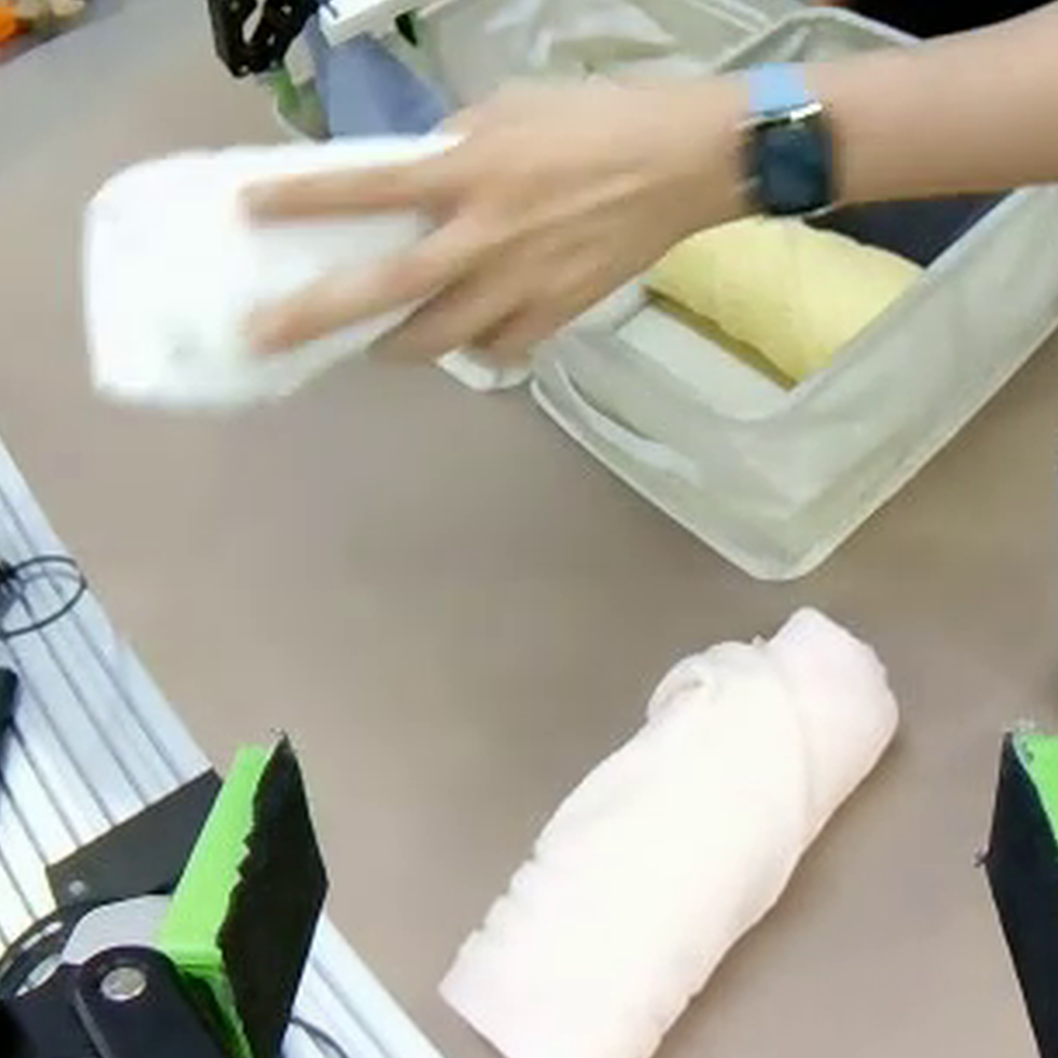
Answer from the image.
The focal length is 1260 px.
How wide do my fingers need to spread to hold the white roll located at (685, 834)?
I'd say 9.6 centimeters.
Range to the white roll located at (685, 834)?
About 50.2 centimeters.
